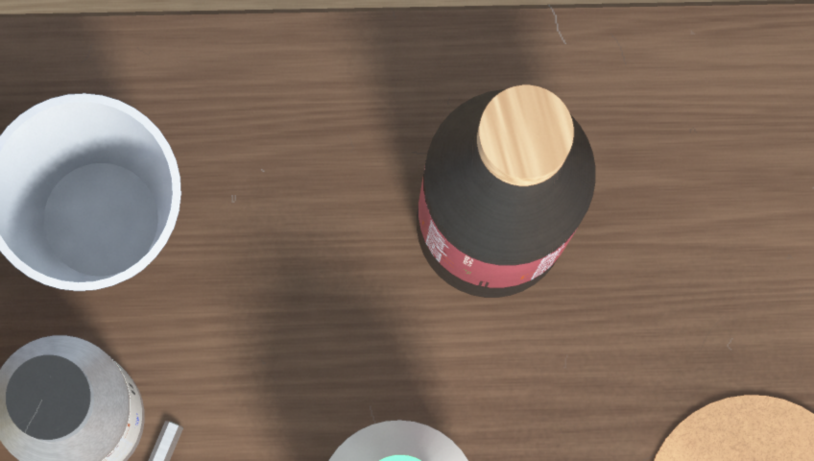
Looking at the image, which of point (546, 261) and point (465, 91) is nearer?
point (546, 261)

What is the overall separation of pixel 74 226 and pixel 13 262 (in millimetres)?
85

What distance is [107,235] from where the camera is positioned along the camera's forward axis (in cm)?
111.8

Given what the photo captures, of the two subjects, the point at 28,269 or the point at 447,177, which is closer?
the point at 447,177

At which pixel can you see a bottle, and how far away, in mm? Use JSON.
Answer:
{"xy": [503, 190], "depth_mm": 930}

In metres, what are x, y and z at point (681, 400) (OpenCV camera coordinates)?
(0.109, 0.068, 1.118)

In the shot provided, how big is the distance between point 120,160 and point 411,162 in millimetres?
116

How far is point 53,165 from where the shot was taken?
3.613 feet

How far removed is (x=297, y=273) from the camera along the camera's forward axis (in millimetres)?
1122

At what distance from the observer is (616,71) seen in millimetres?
1134

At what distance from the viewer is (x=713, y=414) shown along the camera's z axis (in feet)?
3.654

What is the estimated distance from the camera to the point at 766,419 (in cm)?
111.4

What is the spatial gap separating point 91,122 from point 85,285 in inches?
2.74

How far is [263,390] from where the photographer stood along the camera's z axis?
1.116m

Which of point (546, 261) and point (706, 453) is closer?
point (546, 261)

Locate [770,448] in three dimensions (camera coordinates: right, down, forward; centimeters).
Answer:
(14.3, 8.6, 111.3)

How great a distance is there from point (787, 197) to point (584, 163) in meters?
0.180

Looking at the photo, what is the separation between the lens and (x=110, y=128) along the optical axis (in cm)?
107.2
